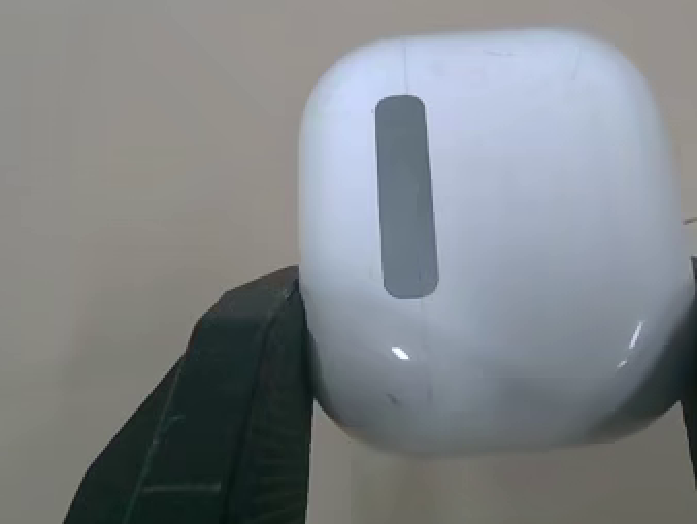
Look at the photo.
<question>From where this photo was taken, how far away is point (471, 143)? No need to be exact. Write numbers in words.</question>
<answer>Nine centimetres</answer>
<question>What's the as-the-crow-flies distance from point (514, 337) to point (638, 236)? No need to be exact. Write numbers in words.</question>
<answer>Two centimetres</answer>
<question>What's the straight distance from point (178, 372) over to point (487, 145)? No need to be exact. Write numbers in words.</question>
<answer>Four centimetres</answer>
<question>Let me know the depth of point (178, 372). No need to be exact. Write numbers in words.</question>
<answer>Seven centimetres</answer>
<question>what is distance of point (638, 236) to the camera
No need to be exact. Write numbers in words.</question>
<answer>Eight centimetres</answer>
<question>Please estimate how far point (539, 277) lies from point (471, 143). No need to be exact. Write numbers in words.</question>
<answer>Two centimetres</answer>
